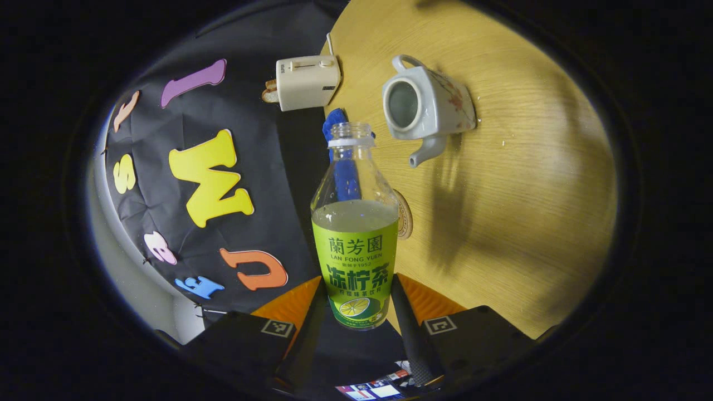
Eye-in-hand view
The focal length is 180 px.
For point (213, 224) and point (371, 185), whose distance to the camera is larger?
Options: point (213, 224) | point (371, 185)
point (213, 224)
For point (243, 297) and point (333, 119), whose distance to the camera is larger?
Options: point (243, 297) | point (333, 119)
point (243, 297)
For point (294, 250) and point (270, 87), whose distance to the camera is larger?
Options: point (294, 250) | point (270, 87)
point (294, 250)
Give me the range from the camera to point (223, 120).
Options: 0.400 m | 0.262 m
0.400 m
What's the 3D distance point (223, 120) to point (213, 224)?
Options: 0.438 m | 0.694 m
0.438 m
